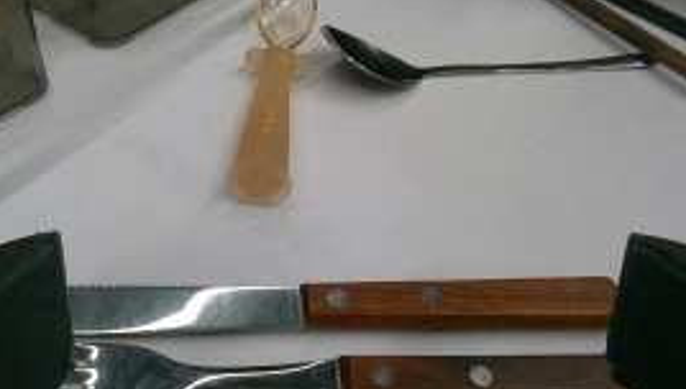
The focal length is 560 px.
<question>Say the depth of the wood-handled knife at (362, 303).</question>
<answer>Approx. 15.9 cm.</answer>
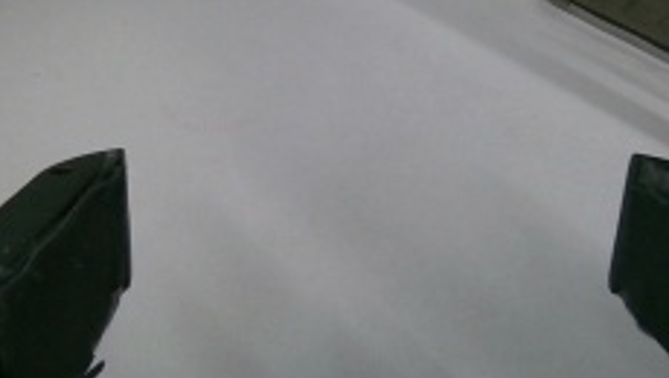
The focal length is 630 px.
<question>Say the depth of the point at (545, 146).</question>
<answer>Approx. 17.1 cm.</answer>
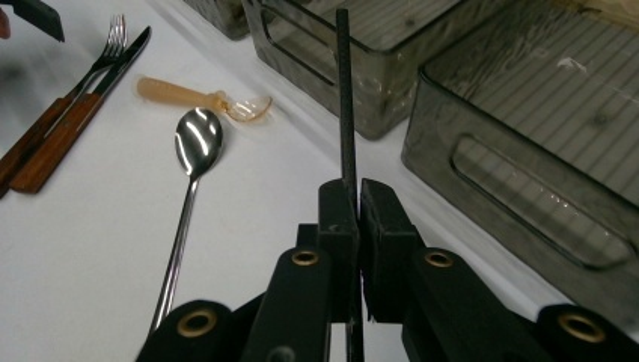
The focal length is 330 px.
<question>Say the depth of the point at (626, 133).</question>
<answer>Approx. 22.2 cm.</answer>
